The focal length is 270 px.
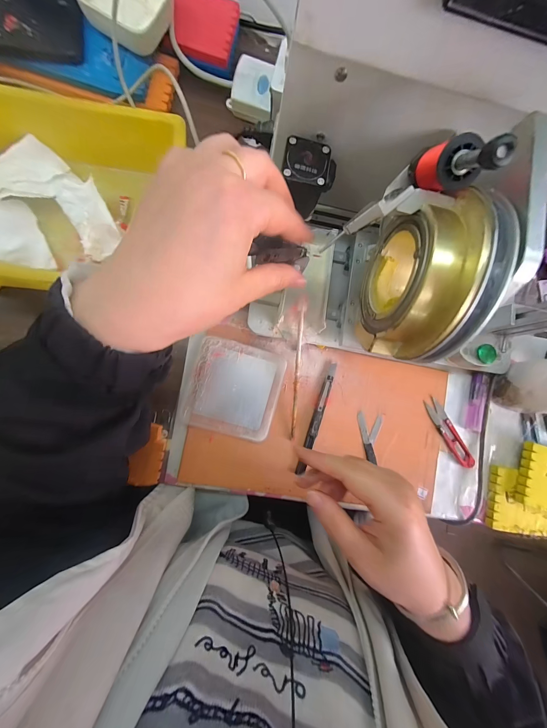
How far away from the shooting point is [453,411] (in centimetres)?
36.4

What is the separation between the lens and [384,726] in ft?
0.54

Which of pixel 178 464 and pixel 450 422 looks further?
pixel 450 422

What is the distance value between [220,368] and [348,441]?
7.26 inches

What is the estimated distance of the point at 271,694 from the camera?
0.570 ft

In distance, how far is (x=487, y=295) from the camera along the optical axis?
0.16 m

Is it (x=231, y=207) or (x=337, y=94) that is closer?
(x=231, y=207)

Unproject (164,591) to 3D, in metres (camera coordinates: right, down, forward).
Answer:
(-0.080, 0.166, 0.196)

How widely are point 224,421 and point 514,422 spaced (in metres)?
0.40

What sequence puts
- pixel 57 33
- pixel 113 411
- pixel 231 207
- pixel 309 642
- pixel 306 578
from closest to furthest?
pixel 231 207, pixel 113 411, pixel 309 642, pixel 306 578, pixel 57 33

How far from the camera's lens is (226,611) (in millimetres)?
203

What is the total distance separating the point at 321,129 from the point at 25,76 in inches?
14.06

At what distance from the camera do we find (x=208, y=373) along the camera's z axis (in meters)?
0.32

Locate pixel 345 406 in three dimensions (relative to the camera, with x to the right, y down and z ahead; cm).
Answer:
(9.2, 5.5, 34.4)

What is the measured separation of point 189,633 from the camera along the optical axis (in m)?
0.18

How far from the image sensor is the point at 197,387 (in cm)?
31.6

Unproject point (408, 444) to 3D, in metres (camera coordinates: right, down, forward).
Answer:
(0.177, 0.105, 0.352)

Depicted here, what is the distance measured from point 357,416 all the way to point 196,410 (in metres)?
0.20

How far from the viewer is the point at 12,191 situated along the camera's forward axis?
27.5 cm

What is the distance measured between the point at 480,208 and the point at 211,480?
33.4 cm

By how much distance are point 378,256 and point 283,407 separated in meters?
0.19

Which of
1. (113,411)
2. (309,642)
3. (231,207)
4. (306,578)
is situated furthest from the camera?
(306,578)

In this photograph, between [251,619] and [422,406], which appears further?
[422,406]
